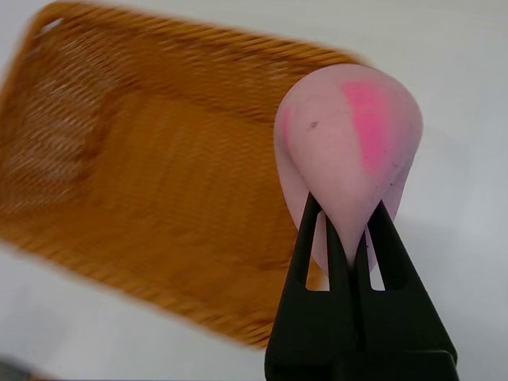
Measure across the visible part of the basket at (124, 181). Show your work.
Physical size ≈ 19.1 cm
Opposite edges: (108, 285), (191, 23)
Size in pixels = √((191 - 108)² + (285 - 23)²) = 275 px
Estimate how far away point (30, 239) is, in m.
0.254
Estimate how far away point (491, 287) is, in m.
0.258
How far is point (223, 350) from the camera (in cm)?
28.8
